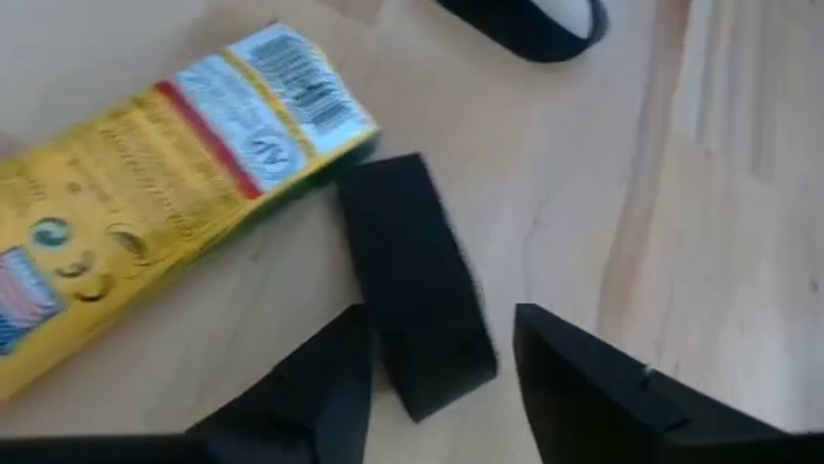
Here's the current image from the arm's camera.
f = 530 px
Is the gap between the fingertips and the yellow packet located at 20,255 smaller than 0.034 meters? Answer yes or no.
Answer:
no
